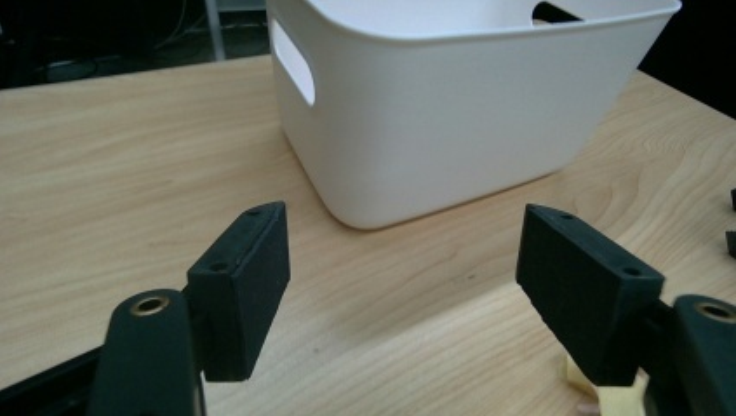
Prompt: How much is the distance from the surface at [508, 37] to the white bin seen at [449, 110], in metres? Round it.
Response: Roughly 0.05 metres

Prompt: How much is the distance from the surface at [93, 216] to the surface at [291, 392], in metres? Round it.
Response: Roughly 0.19 metres

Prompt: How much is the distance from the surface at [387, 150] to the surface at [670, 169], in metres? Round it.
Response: Roughly 0.34 metres

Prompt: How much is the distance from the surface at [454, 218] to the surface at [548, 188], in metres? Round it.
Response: Roughly 0.10 metres

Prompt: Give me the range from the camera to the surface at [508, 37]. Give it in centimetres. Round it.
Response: Roughly 19 centimetres

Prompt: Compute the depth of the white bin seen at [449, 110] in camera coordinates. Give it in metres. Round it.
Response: Roughly 0.21 metres

